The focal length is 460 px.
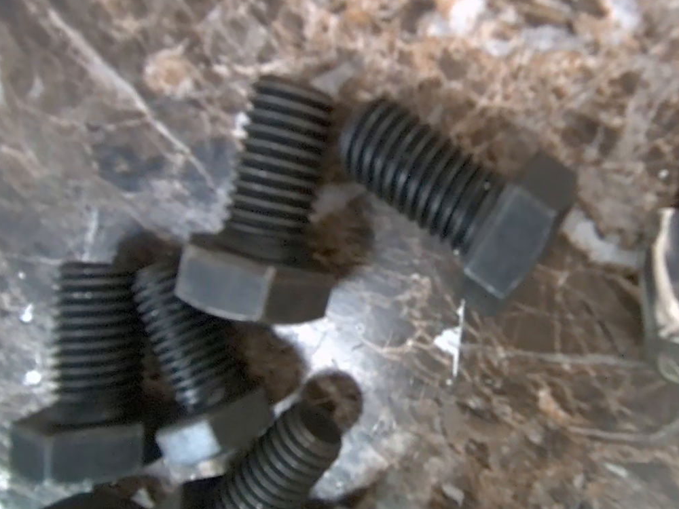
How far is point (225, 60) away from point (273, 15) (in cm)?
1.1

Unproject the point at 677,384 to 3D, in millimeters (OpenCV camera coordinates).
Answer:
(62, 22, 71)

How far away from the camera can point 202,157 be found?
9.2 centimetres

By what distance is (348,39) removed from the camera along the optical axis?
8.0cm

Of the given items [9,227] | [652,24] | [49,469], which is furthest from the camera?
[9,227]

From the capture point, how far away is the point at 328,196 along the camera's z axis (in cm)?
8.6

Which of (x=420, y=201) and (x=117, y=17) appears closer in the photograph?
(x=420, y=201)

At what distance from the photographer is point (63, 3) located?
0.094 metres

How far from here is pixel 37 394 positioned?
0.115m

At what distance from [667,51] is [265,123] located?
6.3cm

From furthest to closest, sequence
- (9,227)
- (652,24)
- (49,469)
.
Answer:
(9,227) > (49,469) > (652,24)

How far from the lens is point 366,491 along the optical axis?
9.6 cm

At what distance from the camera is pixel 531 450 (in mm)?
83

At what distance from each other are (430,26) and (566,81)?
24 mm

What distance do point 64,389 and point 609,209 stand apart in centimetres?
9.8

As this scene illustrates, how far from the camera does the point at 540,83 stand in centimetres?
7.1

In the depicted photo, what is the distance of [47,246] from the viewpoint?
0.348 ft

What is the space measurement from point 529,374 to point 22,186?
10.2 centimetres

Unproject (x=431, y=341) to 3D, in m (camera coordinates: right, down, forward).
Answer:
(0.018, 0.016, 0.085)

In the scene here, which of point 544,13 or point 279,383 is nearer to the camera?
point 544,13

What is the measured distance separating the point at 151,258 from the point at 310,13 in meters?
0.052

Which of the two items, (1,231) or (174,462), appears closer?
(174,462)

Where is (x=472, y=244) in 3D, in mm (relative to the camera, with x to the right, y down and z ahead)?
(18, -1, 59)
